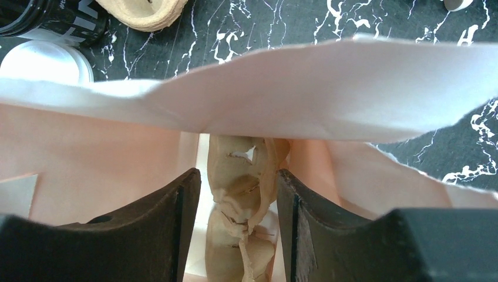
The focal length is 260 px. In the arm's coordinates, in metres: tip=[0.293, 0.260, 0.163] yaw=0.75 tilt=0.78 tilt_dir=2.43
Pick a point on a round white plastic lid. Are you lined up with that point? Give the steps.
Round white plastic lid: at (39, 60)
Spot straight below the gripper: (236, 173)
Offset right in the picture: about -0.233 m
Offset up in the picture: about 0.097 m
Picture right, in the arm's axes = (cos(yaw), sin(yaw)) = (cos(0.75), sin(0.75)) = (0.732, 0.682)
Picture up, in the arm's axes = (-sin(yaw), cos(yaw)) = (-0.682, 0.732)
Move = offset right * picture right + offset up * picture up = -0.233 * (0.732, 0.682) + 0.097 * (-0.682, 0.732) = (-0.237, -0.088) m
New position = tip + move = (0.293, 0.260) + (-0.237, -0.088) = (0.056, 0.172) m
Distance to move = sqrt((-0.237)^2 + (-0.088)^2) = 0.253 m
Lined up (within 0.02 m)? 0.253 >= 0.02, so no
